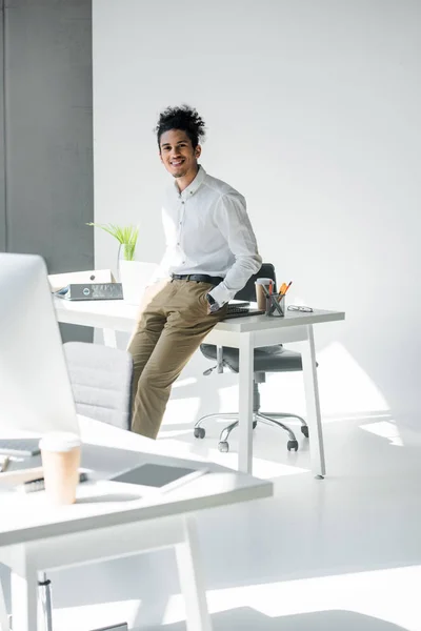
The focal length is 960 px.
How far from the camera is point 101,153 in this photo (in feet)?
24.2

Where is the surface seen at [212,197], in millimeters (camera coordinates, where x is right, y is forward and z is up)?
(7, 4523, 557)

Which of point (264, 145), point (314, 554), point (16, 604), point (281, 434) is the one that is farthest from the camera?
point (264, 145)

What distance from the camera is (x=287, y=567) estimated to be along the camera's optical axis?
3.47 metres

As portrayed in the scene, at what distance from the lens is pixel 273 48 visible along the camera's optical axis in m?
6.57

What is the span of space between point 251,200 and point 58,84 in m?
1.66

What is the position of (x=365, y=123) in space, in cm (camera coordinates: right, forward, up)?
(100, 621, 124)

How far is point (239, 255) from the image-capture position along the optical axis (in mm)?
4406

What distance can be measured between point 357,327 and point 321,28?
1.99 metres

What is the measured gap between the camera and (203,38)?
6.92 meters

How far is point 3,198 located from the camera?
22.2 feet

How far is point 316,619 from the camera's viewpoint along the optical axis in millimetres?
3029

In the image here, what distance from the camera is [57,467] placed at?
71.5 inches

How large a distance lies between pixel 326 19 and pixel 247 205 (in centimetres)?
136

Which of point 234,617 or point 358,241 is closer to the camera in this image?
point 234,617

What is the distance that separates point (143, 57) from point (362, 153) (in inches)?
78.0

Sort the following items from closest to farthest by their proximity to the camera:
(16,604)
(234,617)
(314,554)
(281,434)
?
(16,604), (234,617), (314,554), (281,434)

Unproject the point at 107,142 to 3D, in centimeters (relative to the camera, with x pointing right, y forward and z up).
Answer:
(-79, 737, 133)

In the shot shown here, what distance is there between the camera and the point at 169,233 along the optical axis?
4746mm

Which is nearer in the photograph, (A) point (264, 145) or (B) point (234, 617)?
(B) point (234, 617)

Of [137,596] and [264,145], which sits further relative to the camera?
[264,145]

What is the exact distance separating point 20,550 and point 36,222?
536 cm

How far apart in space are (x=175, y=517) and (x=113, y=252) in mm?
5598
